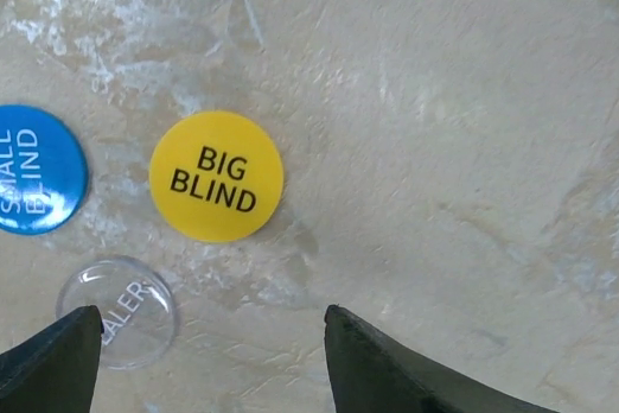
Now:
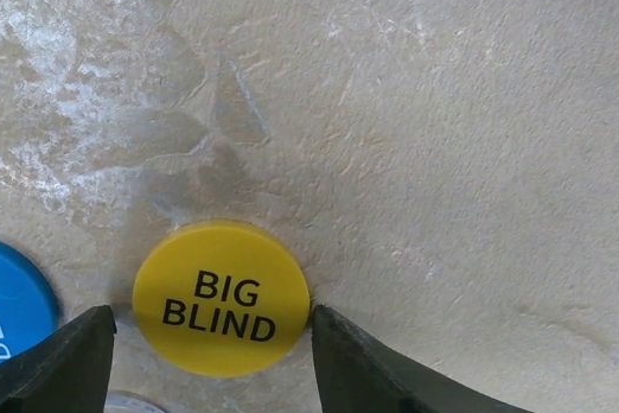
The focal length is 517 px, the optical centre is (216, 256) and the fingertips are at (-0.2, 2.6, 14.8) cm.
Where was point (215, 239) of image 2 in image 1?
[217, 122]
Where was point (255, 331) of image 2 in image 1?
[240, 203]
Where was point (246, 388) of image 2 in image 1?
[227, 261]
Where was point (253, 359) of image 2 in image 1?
[236, 227]
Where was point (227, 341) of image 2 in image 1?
[217, 209]
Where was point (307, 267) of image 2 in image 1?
[284, 155]
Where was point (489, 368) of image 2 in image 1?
[417, 257]
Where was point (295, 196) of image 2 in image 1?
[279, 96]
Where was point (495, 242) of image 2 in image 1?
[422, 148]
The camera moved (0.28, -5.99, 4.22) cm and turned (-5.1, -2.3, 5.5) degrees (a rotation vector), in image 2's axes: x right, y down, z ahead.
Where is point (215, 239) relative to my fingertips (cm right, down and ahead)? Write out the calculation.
Match in image 1: (217, 122)
Lens distortion: small
Corrected for the turn = (217, 122) rotated by (5.1, 2.3, -5.5) degrees = (223, 71)
Disparity in y = 71 − 239 = -168 px
Pixels from centre = 71 − 256 = -185 px
Depth = (focal length × move down − pixels from centre × move ahead) / disparity = (517 × (-5.99) − (-185) × 4.22) / (-168) = (-3096.83 − (-780.7)) / (-168) = -2316.13 / (-168) = 13.8 cm
Right of the camera = (x − centre x) × depth / focal length = (215 − 216) × 13.8 / 517 = 0.0 cm
Down from the camera = (y − centre y) × depth / focal length = (239 − 256) × 13.8 / 517 = -0.5 cm
Offset = (right, down, depth) − fingertips = (0.0, -0.5, 13.8) − (-0.2, 2.6, 14.8) = (0.2, -3.1, -1.0) cm
Between the fingers? no
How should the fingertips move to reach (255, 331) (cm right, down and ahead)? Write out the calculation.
Match in image 1: (240, 203)
Lens distortion: small
Corrected for the turn = (240, 203) rotated by (5.1, 2.3, -5.5) degrees = (254, 153)
Disparity in y = 153 − 331 = -178 px
Pixels from centre = 153 − 256 = -103 px
Depth = (focal length × move down − pixels from centre × move ahead) / disparity = (517 × (-5.99) − (-103) × 4.22) / (-178) = (-3096.83 − (-434.66)) / (-178) = -2662.17 / (-178) = 15.0 cm
Right of the camera = (x − centre x) × depth / focal length = (255 − 216) × 15.0 / 517 = 1.1 cm
Down from the camera = (y − centre y) × depth / focal length = (331 − 256) × 15.0 / 517 = 2.2 cm
Offset = (right, down, depth) − fingertips = (1.1, 2.2, 15.0) − (-0.2, 2.6, 14.8) = (1.3, -0.4, 0.2) cm
Between the fingers? yes
